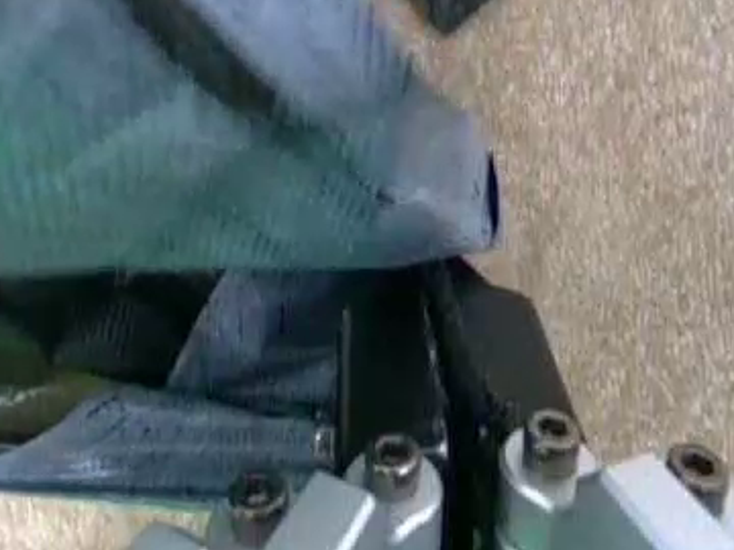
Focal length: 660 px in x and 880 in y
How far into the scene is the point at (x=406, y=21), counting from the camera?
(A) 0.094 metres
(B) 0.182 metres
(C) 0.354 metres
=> C
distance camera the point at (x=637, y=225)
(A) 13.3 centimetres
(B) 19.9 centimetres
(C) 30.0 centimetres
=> C
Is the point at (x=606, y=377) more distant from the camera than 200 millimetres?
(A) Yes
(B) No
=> A
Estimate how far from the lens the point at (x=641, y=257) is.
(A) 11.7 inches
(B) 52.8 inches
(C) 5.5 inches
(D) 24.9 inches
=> A
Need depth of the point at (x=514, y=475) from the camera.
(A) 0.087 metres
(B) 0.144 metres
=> A
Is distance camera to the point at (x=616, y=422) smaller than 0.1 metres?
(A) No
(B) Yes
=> A
